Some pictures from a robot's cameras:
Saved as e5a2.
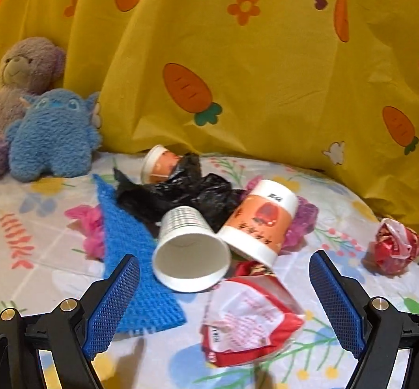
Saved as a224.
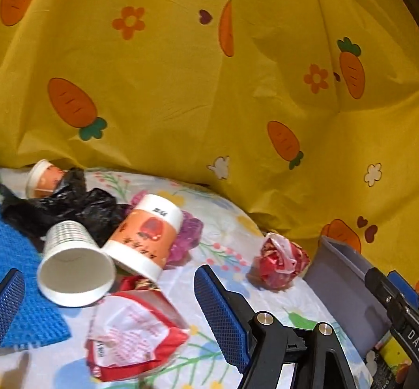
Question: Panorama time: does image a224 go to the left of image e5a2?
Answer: no

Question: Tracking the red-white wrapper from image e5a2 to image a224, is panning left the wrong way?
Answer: no

